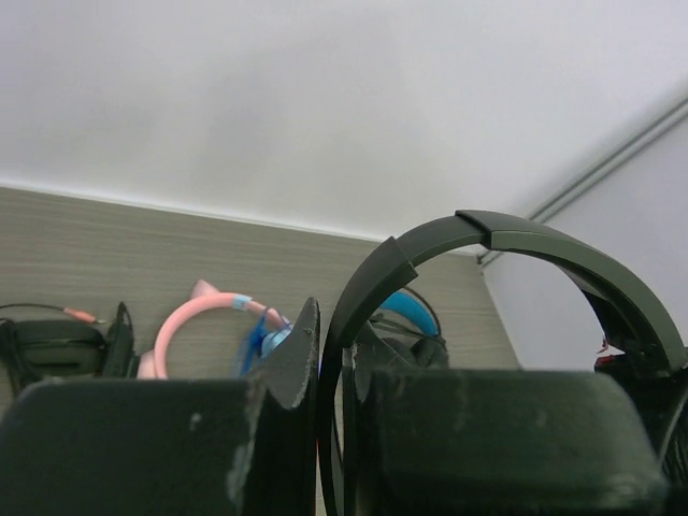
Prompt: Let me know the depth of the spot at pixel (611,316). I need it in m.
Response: Approximately 0.129 metres

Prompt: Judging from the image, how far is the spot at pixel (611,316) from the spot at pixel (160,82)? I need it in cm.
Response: Approximately 51.2 centimetres

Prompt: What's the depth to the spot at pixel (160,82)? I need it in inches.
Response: Approximately 19.0 inches

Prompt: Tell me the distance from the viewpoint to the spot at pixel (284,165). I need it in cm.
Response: Approximately 63.4 centimetres

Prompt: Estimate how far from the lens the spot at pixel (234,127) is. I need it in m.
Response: Approximately 0.557 metres

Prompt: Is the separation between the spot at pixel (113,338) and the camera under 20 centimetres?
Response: Nope

